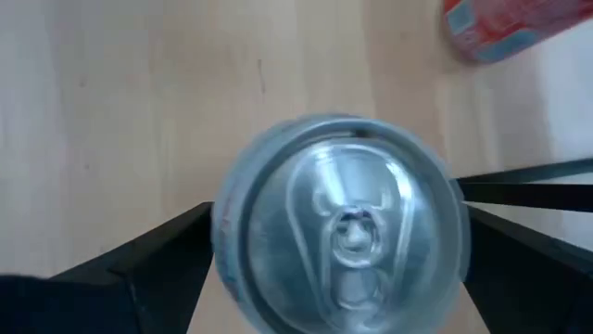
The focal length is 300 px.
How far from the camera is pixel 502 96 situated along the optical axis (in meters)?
0.22

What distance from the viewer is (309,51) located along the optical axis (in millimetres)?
196

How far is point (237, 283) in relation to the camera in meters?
0.08

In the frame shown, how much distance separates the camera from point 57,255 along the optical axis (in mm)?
159

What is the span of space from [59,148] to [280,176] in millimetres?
150

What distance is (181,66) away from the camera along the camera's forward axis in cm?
17.9

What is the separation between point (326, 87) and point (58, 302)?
0.581ft

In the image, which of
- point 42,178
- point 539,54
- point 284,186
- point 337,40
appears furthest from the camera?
point 539,54

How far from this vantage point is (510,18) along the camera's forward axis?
17.3cm

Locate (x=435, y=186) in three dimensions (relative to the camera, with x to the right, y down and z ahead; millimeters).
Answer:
(39, 5, 85)

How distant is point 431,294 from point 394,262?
0.58 inches

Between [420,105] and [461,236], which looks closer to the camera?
[461,236]

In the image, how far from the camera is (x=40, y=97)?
0.535 ft

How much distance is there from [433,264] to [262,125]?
5.09 inches

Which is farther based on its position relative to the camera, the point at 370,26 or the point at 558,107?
the point at 558,107

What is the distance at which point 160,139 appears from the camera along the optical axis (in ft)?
0.57

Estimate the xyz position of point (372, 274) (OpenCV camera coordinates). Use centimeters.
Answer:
(2.1, 2.9, 8.1)

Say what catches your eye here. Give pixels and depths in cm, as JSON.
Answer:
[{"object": "upright silver can", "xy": [341, 227], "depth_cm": 7.9}]
